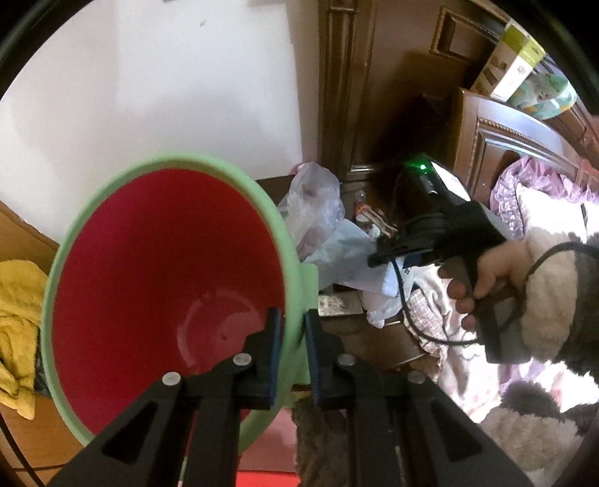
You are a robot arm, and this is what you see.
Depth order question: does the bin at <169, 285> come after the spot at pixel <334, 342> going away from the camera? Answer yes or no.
yes
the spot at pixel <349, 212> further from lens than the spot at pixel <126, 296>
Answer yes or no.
yes
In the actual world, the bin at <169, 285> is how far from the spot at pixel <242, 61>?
30.3cm
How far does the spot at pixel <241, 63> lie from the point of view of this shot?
22.8cm
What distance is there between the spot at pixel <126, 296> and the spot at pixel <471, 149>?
47.5cm
